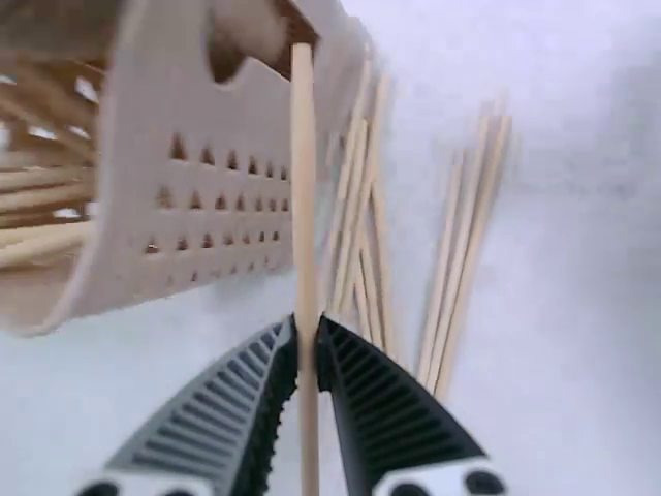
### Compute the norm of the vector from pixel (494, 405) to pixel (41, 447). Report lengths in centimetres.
30.3 cm

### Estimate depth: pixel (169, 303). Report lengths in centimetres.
29.0 cm

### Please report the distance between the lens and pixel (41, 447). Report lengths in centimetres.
32.4 cm

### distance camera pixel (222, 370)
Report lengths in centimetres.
10.3 cm

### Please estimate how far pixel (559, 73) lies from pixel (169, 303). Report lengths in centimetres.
24.8 cm

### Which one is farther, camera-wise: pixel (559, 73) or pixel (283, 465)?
pixel (283, 465)

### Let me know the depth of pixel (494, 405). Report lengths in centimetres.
24.2 cm

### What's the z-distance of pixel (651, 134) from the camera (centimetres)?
21.4 cm

